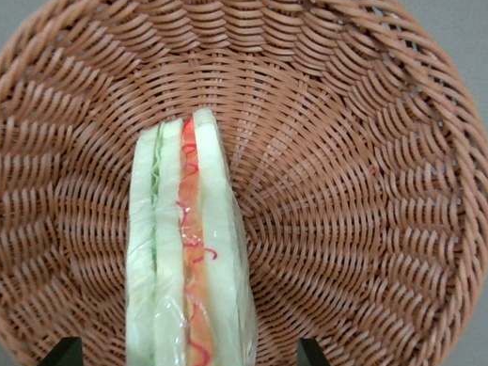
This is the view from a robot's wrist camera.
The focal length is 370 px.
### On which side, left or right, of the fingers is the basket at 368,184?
Right, no doubt.

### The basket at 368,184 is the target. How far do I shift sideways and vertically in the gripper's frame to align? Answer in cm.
The gripper should go 10.4 cm right and 6.7 cm up.

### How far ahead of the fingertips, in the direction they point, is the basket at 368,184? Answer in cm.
The basket at 368,184 is 7.3 cm ahead.

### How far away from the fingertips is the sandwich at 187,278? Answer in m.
Estimated at 0.032 m.

